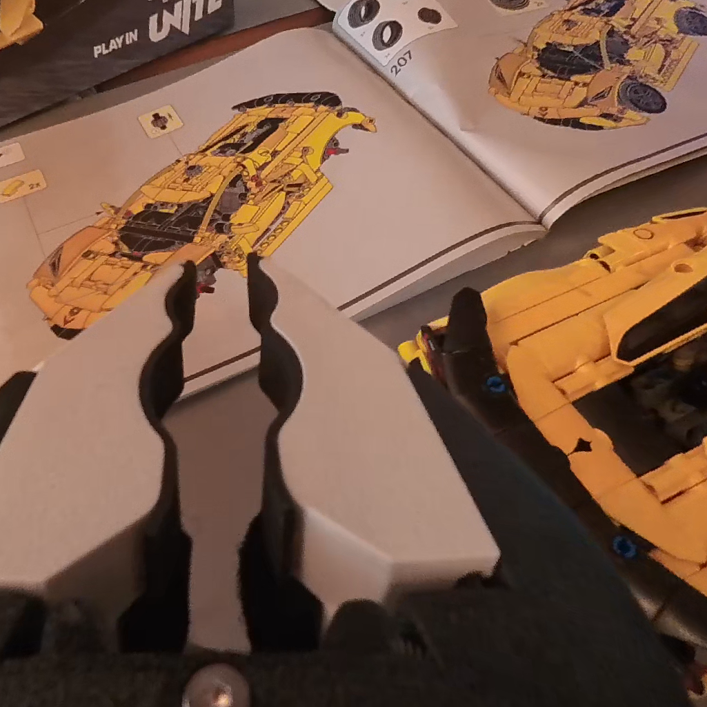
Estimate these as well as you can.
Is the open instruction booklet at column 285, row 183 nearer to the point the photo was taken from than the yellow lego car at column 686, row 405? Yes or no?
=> No
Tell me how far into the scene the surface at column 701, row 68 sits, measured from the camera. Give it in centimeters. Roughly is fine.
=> 36 cm from the camera.
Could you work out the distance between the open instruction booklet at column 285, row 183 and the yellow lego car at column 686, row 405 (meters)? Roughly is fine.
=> I'd say 0.18 m.
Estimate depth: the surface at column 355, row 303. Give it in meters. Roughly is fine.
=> About 0.24 m.
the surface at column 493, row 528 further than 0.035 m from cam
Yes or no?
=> Yes
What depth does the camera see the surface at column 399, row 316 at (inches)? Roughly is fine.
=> Around 10 in.
